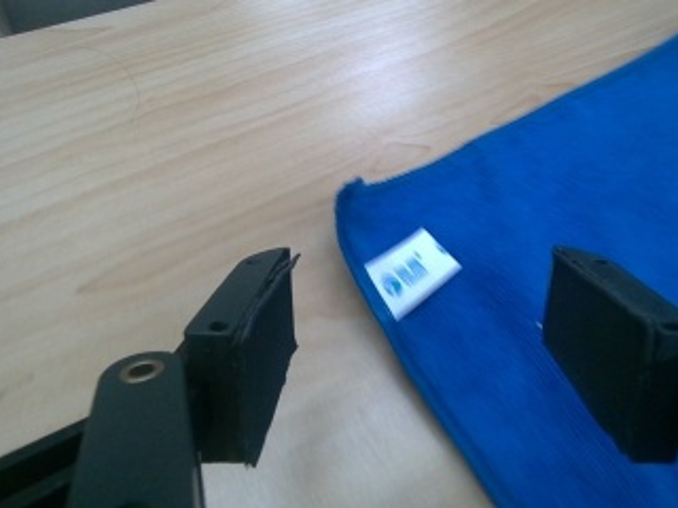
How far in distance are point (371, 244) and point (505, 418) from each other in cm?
7.9

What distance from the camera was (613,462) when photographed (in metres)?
0.14

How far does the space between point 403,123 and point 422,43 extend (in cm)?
7.1

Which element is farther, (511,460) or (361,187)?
(361,187)

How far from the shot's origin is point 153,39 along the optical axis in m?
0.26

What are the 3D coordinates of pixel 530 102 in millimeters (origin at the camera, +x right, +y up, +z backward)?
(100, 79, -232)

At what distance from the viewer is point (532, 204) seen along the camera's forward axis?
190 millimetres

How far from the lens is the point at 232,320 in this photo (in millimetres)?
75

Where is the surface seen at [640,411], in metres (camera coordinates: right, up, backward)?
(0.048, -0.025, -0.070)

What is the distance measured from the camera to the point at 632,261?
175mm

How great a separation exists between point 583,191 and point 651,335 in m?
0.14

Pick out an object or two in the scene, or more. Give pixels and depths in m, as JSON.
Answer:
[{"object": "white label", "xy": [409, 271], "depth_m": 0.173}]

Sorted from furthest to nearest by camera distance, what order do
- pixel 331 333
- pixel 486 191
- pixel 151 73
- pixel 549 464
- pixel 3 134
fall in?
pixel 151 73, pixel 3 134, pixel 486 191, pixel 331 333, pixel 549 464

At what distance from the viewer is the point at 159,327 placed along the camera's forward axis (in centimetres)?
16.6

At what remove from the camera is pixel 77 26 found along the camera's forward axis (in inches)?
10.59

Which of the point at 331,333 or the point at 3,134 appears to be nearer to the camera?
the point at 331,333

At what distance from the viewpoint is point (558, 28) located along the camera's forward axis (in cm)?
27.0

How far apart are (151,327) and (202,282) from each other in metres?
0.02
